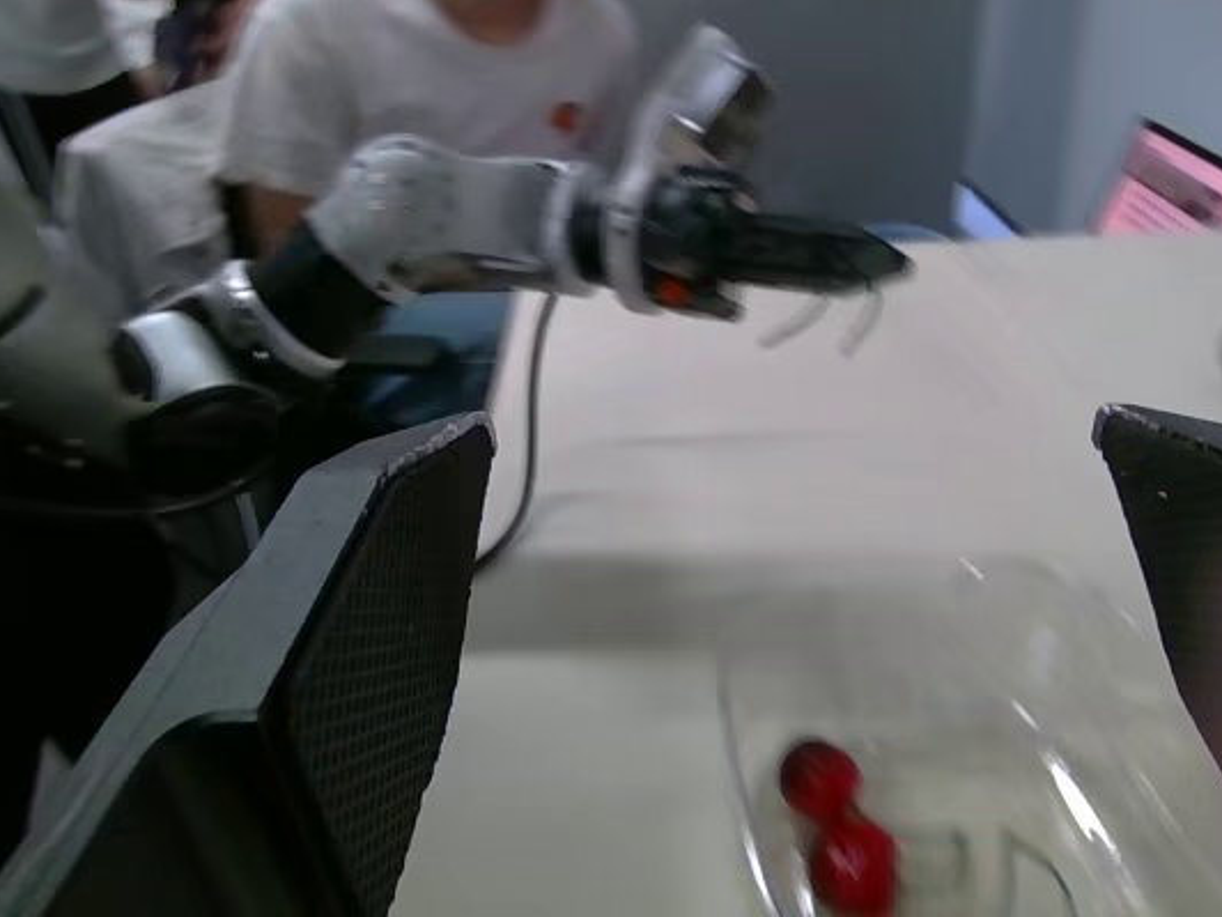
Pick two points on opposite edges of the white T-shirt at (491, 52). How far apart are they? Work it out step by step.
True span ≈ 40.0 cm
Endpoints: (231, 83), (635, 36)
Span in the image = √((635 - 231)² + (83 - 36)²) = 407 px
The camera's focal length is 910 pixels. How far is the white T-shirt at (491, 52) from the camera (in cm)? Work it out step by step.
Distance = focal length · true span / span in the image = 910 · 40.0 / 407 = 89.4 cm
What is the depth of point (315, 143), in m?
0.881
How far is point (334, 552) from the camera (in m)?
0.066
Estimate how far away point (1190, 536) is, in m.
0.085
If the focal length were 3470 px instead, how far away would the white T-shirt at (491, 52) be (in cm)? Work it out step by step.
Distance = focal length · true span / span in the image = 3470 · 40.0 / 407 = 341.0 cm
